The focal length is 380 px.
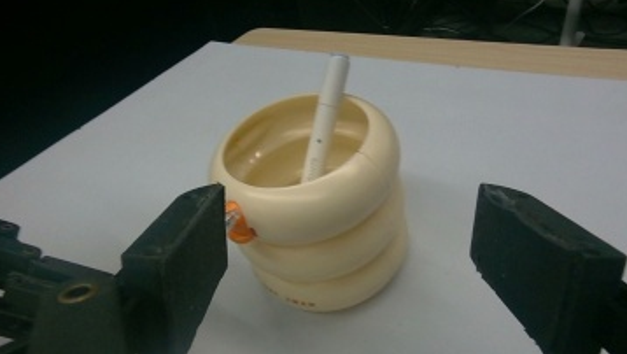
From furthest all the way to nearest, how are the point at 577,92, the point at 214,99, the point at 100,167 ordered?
1. the point at 214,99
2. the point at 100,167
3. the point at 577,92

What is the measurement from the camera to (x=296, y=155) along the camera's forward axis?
0.25m

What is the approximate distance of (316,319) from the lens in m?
0.22

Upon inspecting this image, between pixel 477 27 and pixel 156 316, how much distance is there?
1.79 m

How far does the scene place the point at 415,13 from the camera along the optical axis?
173.3 cm

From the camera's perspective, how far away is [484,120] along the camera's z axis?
1.036 ft

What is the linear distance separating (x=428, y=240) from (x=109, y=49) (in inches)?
49.33

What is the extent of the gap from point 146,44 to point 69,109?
331 mm

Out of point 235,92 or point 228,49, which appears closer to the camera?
point 235,92

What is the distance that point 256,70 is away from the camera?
488 mm

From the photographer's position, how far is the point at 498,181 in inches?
10.39

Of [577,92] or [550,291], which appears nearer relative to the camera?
[550,291]

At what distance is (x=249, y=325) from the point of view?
228mm

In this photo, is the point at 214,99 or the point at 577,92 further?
the point at 214,99

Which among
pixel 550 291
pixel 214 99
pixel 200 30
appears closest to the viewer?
pixel 550 291

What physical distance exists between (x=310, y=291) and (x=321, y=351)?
35mm

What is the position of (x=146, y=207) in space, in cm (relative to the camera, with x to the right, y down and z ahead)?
(-14.7, 2.7, 33.4)

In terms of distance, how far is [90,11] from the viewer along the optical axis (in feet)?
3.66

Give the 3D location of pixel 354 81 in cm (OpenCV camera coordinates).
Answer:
(4.5, -10.3, 41.4)

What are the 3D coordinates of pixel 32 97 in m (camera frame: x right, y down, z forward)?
(-0.770, -0.218, 1.040)

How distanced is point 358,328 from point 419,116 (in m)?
0.20

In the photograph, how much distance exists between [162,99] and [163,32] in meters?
0.98

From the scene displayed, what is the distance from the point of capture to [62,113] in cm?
110.9
